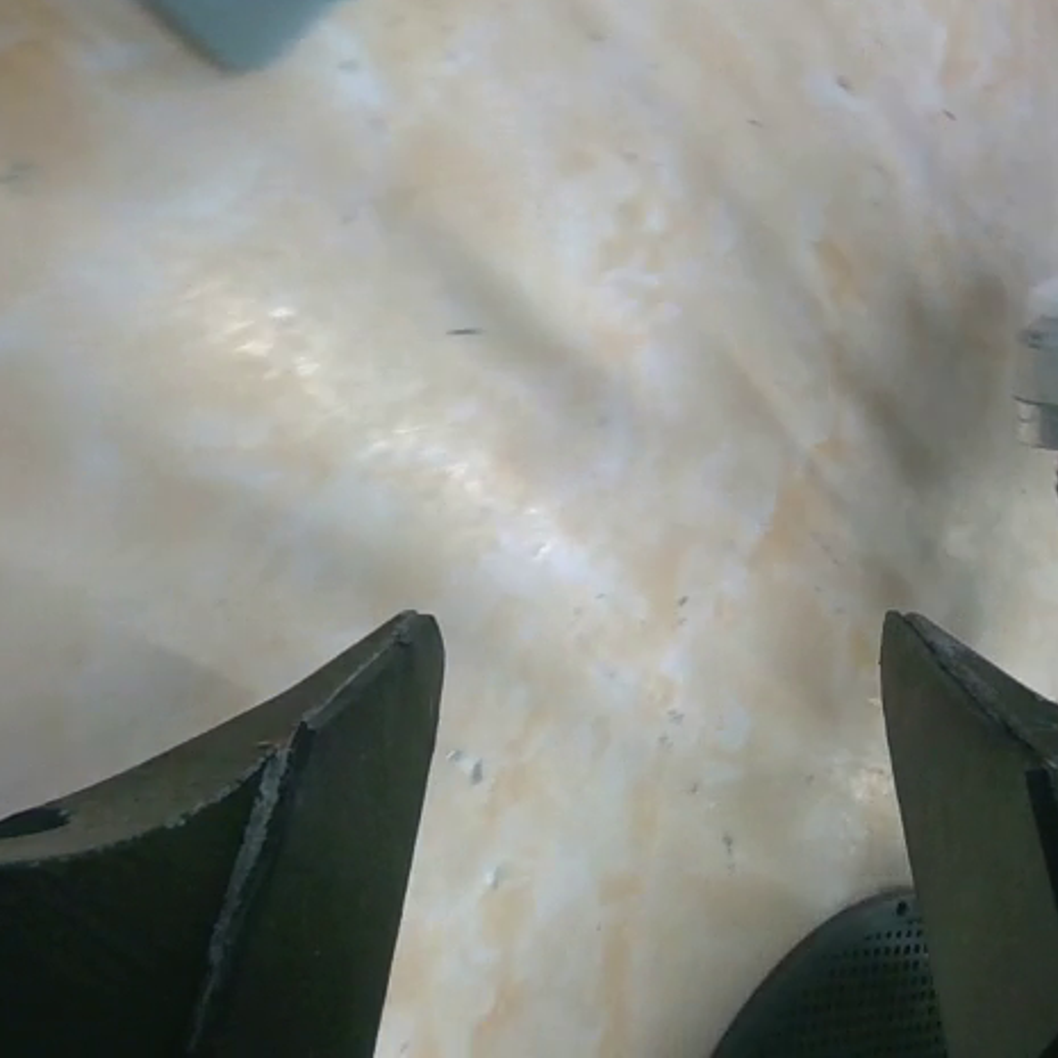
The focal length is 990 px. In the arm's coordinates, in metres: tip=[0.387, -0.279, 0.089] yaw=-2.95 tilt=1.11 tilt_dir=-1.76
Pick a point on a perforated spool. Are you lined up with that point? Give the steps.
Perforated spool: pixel (842, 1002)
Going straight down, the gripper lands at: (456, 634)
Offset right in the image ~ 0.125 m
Offset up in the image ~ -0.104 m
Image right, in the arm's axes = (cos(yaw), sin(yaw)) = (cos(-2.95), sin(-2.95)) = (-0.982, -0.190)
Image up, in the arm's axes = (-sin(yaw), cos(yaw)) = (0.190, -0.982)
Move = offset right * image right + offset up * image up = 0.125 * (-0.982, -0.190) + (-0.104) * (0.190, -0.982) = (-0.143, 0.078) m
New position = tip + move = (0.387, -0.279) + (-0.143, 0.078) = (0.244, -0.201) m
Length of the move = sqrt((-0.143)**2 + 0.078**2) = 0.163 m
Lined up (within 0.02 m)? 0.163 >= 0.02, so no
